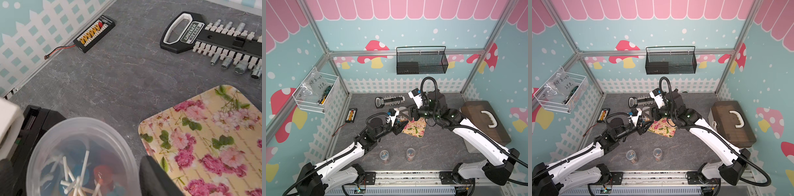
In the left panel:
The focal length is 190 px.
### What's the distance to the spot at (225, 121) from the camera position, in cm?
46 centimetres

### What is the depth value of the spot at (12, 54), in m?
0.60 metres

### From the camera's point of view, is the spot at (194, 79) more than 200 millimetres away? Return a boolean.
True

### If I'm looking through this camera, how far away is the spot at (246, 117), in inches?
18 inches

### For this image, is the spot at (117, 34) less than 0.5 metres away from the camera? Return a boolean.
False

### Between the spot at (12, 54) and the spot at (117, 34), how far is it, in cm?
39 centimetres

